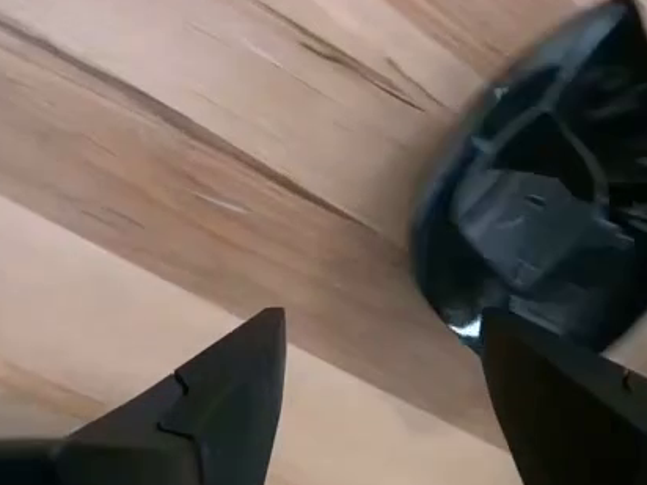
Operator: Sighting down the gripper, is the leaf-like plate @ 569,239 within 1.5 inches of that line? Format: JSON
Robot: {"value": false}
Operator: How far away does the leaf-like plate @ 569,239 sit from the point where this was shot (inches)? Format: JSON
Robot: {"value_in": 5.7}
